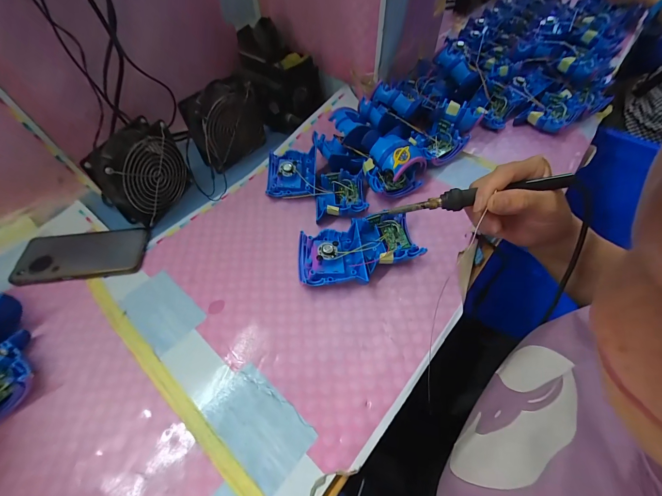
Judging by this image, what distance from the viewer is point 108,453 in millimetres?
292

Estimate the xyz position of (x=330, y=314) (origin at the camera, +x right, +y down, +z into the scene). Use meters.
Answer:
(0.000, 0.084, 0.375)

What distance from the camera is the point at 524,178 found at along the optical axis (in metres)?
0.287

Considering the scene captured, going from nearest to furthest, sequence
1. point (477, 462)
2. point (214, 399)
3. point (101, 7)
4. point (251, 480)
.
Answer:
1. point (477, 462)
2. point (251, 480)
3. point (214, 399)
4. point (101, 7)

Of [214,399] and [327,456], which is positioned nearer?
[327,456]

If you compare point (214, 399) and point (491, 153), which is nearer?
point (214, 399)

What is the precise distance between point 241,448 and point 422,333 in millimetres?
231

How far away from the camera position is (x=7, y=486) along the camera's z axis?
0.277m

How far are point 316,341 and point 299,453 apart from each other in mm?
110

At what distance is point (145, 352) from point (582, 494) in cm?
40.3

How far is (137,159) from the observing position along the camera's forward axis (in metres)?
0.407

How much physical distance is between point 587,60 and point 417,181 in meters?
0.413

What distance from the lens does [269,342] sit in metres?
0.352

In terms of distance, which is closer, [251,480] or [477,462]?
[477,462]

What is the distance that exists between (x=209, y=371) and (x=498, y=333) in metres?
0.416

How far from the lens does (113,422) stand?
0.309 metres

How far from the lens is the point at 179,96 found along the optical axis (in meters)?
0.521

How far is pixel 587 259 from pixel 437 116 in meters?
0.298

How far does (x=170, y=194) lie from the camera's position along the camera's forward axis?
466 millimetres

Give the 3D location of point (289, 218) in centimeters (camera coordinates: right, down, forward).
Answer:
(-6.6, -4.7, 47.0)

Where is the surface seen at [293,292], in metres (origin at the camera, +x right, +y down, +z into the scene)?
(-0.050, 0.060, 0.395)

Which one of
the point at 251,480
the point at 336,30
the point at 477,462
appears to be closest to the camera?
the point at 477,462

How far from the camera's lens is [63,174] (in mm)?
484
